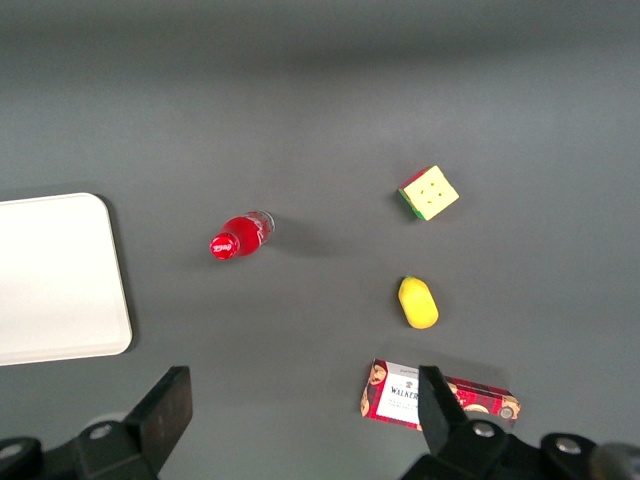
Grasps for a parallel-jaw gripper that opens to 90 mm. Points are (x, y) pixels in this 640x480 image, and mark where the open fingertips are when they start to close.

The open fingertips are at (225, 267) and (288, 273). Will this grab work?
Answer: No

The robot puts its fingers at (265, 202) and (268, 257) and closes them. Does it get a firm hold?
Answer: No

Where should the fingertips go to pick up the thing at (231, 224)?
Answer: [[222, 221], [247, 257]]

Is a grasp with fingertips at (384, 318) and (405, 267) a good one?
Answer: No

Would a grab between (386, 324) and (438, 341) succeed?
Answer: No

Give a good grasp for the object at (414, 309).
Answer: [[395, 308], [435, 292]]

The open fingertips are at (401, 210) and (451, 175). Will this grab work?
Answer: Yes

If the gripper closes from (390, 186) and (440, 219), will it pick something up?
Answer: Yes

